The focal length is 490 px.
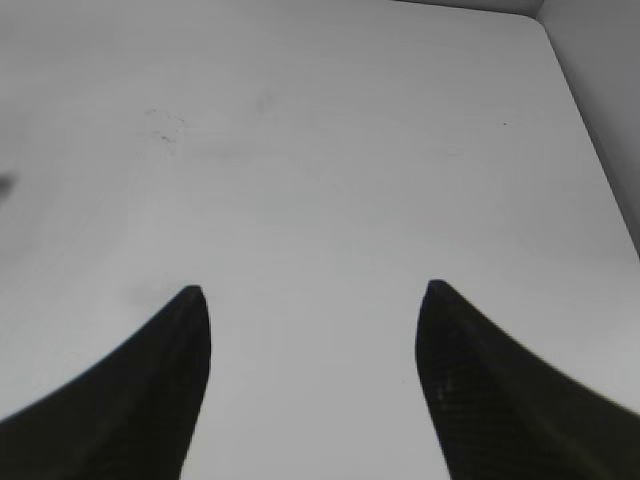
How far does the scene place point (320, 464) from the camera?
0.29 m

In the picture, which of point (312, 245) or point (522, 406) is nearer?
point (522, 406)

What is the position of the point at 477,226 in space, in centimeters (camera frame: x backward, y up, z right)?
(-41.1, -0.4, 13.0)

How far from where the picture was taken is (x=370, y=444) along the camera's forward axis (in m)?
0.30

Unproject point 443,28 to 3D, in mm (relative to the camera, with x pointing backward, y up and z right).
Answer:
(-589, 231, 145)

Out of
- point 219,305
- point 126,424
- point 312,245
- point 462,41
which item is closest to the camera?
point 126,424

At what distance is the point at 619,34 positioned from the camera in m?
0.48

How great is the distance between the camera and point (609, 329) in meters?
0.36

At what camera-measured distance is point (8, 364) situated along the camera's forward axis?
0.31 m

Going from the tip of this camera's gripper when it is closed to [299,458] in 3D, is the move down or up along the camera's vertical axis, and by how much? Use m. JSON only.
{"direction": "down", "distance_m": 0.114}

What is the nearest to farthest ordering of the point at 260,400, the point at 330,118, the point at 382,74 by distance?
1. the point at 260,400
2. the point at 330,118
3. the point at 382,74

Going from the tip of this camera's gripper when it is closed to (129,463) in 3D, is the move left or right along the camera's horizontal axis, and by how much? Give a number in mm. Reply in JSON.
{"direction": "left", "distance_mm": 26}

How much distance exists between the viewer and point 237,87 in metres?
0.49

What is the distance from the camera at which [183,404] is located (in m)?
0.10

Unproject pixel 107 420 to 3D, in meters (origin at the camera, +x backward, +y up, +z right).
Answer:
(-0.068, -0.027, -0.029)

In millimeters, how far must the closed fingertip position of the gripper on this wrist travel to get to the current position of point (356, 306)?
239

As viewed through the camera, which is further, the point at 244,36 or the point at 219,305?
the point at 244,36

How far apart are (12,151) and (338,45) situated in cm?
33.7

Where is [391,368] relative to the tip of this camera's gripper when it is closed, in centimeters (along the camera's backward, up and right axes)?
(-20.9, -7.3, 4.8)

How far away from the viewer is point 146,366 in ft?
0.27

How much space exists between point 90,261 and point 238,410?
0.15m

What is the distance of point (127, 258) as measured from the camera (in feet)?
1.19

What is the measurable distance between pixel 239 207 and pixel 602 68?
1.299 ft

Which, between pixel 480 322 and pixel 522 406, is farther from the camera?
pixel 480 322

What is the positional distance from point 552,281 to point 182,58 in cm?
40.8

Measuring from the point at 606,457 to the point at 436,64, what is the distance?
534 millimetres

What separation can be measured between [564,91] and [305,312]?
1.275 ft
